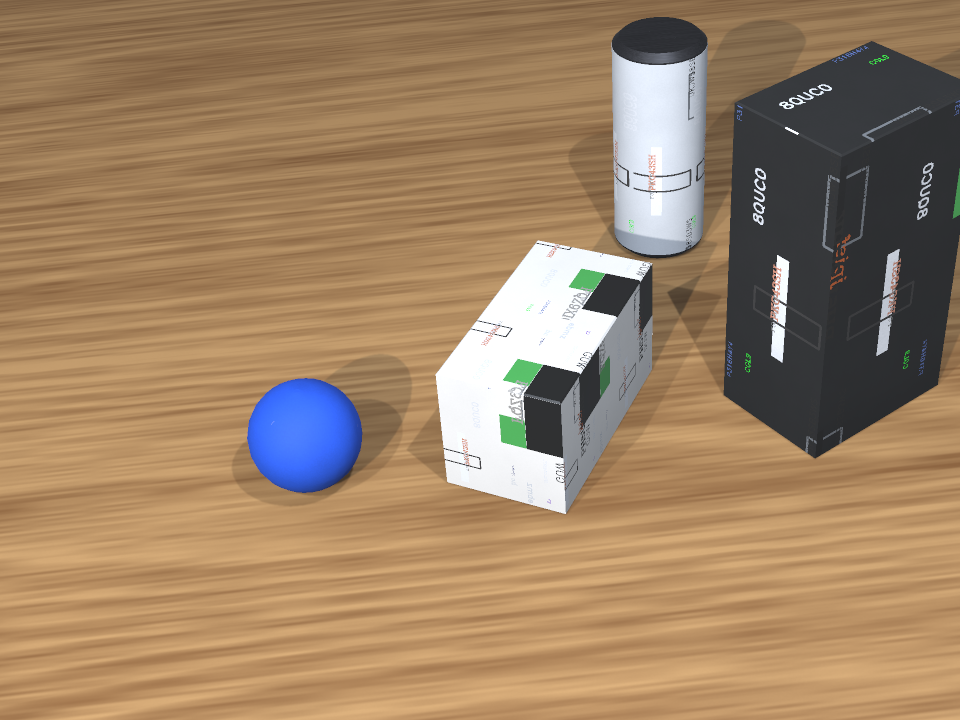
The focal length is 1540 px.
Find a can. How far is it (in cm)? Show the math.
Pixel: (659, 135)
Endpoints: (660, 17), (660, 257)
Apparent size = 257 - 17 = 240 px
Physical size ≈ 13.9 cm
Depth = focal length · physical size / apparent size = 1540 · 13.9 / 240 = 89.2 cm
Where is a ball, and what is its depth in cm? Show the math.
Pixel: (304, 435)
Endpoints: (247, 435), (361, 435)
Apparent size = 361 - 247 = 114 px
Physical size ≈ 5.5 cm
Depth = focal length · physical size / apparent size = 1540 · 5.5 / 114 = 74.3 cm
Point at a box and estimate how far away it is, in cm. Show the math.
Pixel: (841, 243)
Endpoints: (836, 445), (851, 50)
Apparent size = √((851 - 836)² + (445 - 50)²) = 395 px
Physical size ≈ 19.4 cm
Depth = focal length · physical size / apparent size = 1540 · 19.4 / 395 = 75.6 cm
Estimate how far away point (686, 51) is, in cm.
83.6
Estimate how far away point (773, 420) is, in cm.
78.2
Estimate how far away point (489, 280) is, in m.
0.909
